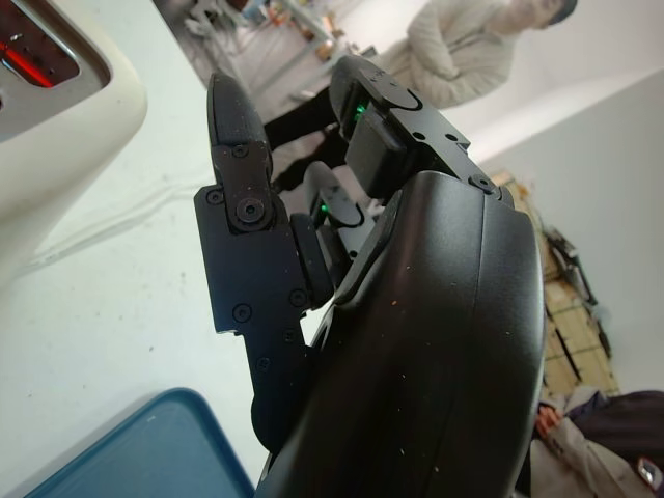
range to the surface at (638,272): 7.9 feet
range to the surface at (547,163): 8.5 feet
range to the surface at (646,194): 7.8 feet
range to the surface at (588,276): 8.3 feet
